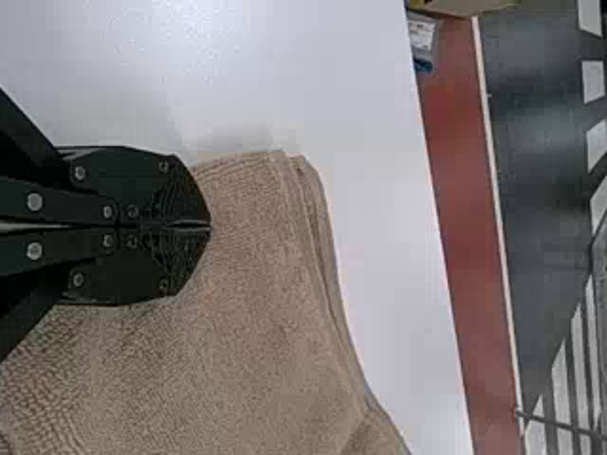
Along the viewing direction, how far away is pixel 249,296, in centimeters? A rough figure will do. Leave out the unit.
21
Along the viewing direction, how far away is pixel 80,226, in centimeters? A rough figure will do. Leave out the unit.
14
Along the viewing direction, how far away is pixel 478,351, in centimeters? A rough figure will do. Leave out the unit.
232
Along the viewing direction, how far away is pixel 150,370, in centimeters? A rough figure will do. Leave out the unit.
18
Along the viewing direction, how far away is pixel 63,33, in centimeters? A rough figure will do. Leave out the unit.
17
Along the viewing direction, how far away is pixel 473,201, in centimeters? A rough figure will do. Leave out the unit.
228
